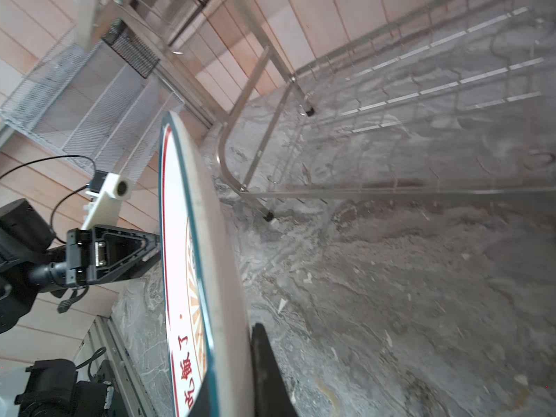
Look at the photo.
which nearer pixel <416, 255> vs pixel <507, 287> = Pixel <507, 287>.
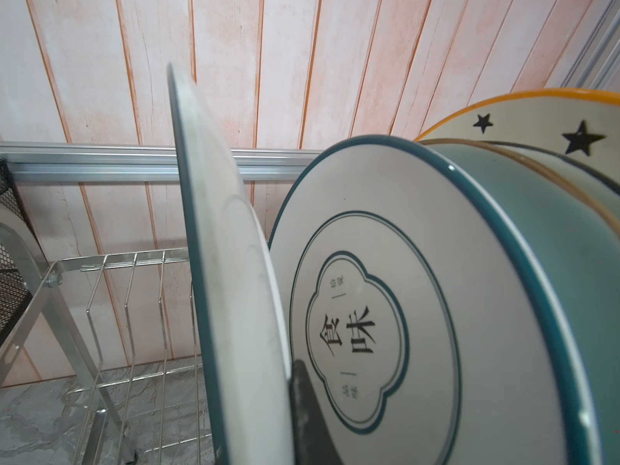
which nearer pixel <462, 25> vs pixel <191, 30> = Pixel <191, 30>.
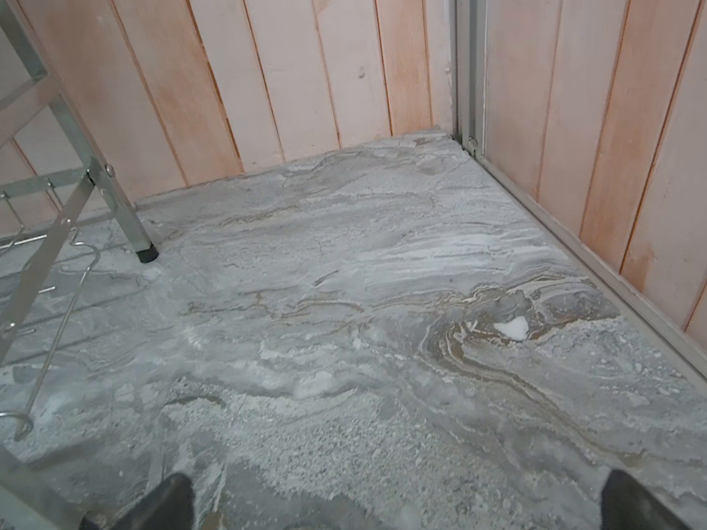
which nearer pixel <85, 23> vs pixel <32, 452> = Pixel <32, 452>.
